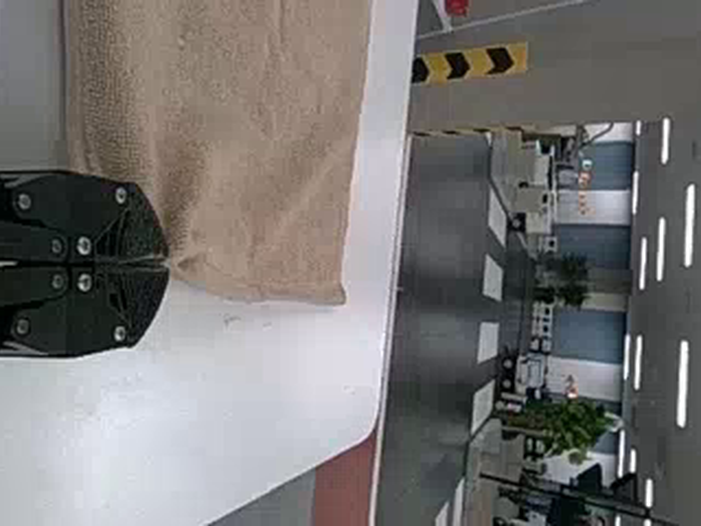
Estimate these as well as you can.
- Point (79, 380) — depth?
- About 0.23 metres.
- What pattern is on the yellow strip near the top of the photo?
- It has black chevron arrows on it.
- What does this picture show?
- It shows a black gripper pinching a tan cloth on a white table, with a large indoor room in the background.
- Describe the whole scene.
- A black gripper is holding the edge of a tan cloth that lies on a white table. Past the table is a large indoor space with a dark floor, green plants and assorted equipment. The image is turned on its side, so the rows of bright ceiling lights appear along the right.
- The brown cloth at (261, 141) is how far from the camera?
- About 0.35 metres.
